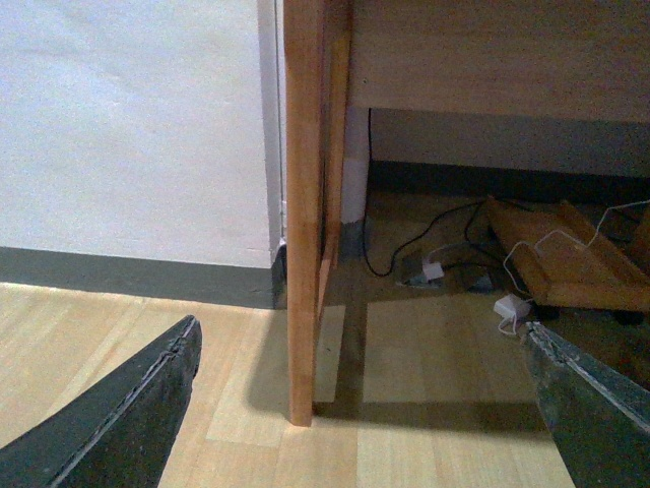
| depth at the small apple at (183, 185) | no small apple visible |
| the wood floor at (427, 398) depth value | 28.7 inches |
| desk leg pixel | (303, 203) |
